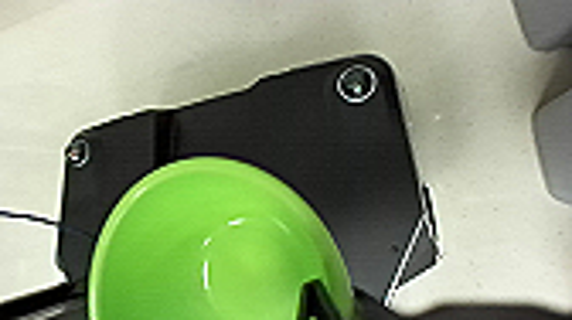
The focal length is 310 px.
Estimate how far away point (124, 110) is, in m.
0.953
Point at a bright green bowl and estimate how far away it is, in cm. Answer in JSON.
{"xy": [216, 243], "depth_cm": 17.2}
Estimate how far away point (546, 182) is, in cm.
59.8
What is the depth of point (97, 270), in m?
0.144
